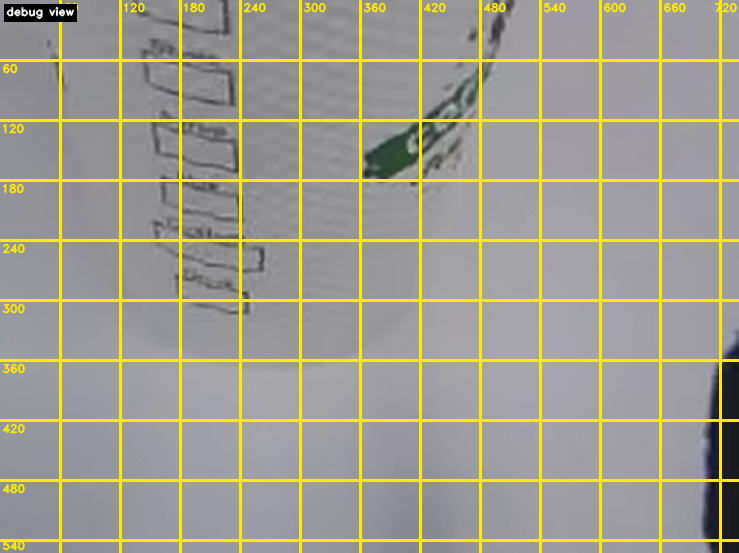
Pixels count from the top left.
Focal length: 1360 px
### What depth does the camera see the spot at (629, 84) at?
268 millimeters.

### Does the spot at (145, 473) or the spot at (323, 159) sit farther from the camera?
The spot at (145, 473).

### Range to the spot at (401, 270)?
216 millimeters.

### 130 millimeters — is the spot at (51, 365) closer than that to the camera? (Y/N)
N.

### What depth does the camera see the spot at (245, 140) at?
172 millimeters.

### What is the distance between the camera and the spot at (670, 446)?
220 millimeters.

